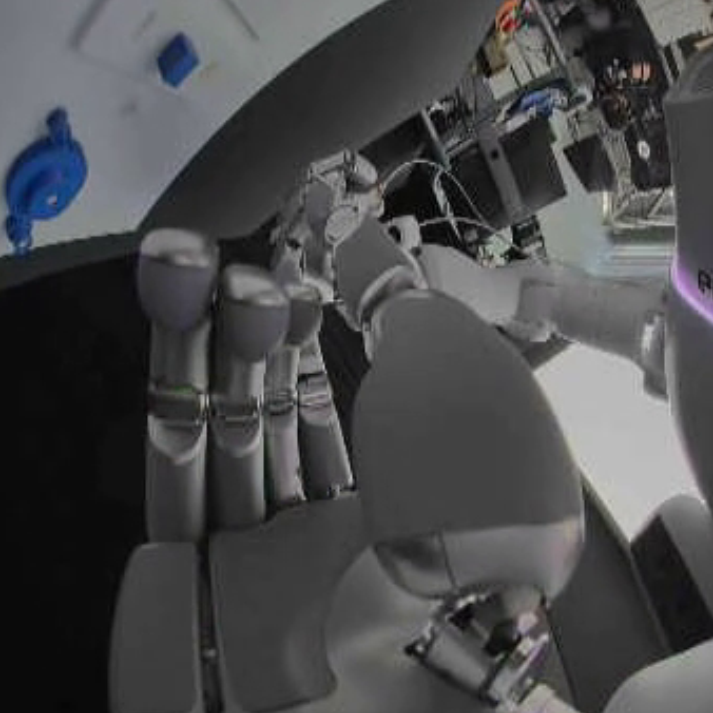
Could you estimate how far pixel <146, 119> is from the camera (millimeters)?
151 mm

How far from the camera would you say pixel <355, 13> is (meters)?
0.177 m

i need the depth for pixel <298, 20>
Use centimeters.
15.5 cm

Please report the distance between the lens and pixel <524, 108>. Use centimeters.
85.7 cm

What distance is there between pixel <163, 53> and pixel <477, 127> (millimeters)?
1161 mm

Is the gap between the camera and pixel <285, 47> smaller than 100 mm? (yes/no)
no

